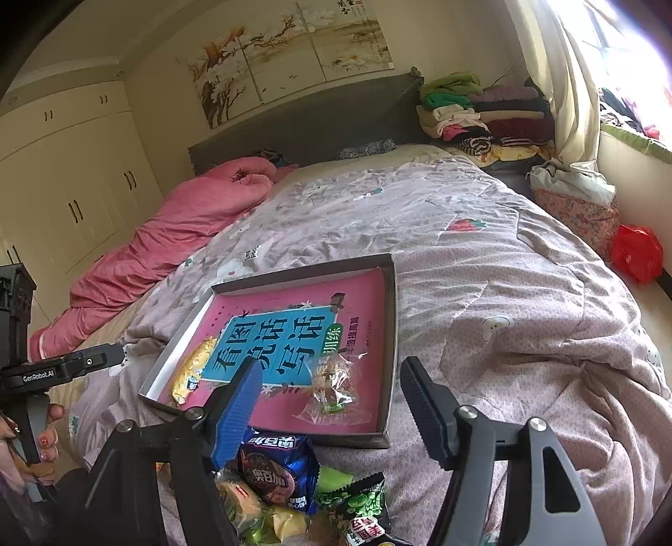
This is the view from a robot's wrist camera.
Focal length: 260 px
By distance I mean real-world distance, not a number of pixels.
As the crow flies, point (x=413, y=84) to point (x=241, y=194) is 164 centimetres.
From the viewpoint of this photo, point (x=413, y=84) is 141 centimetres away.
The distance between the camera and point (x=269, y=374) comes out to 26 centimetres.
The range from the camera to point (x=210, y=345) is 29 centimetres.
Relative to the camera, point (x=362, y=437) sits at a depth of 15 centimetres.
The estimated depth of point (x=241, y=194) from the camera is 90 centimetres.
